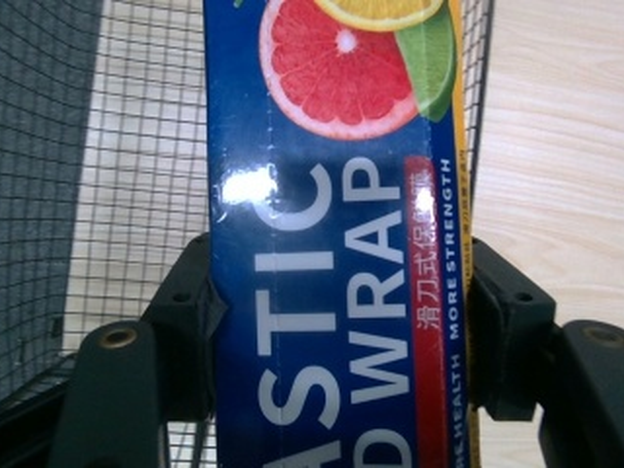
Q1. dist the spot at pixel 336,162 to the spot at pixel 127,188? Use cm.
A1. 29.0

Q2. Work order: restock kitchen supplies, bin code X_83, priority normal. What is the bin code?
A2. The bin code is X_83.

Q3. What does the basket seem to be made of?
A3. It seems to be made of dark metal wire mesh.

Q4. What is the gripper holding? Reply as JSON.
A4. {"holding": "blue box of plastic wrap"}

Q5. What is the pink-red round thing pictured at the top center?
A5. It is a printed picture of a cut grapefruit.

Q6. If you measured straight from the spot at pixel 94,151 to the box @ 334,225 with a ruler, what would you get? Use cm.
A6. 30.5

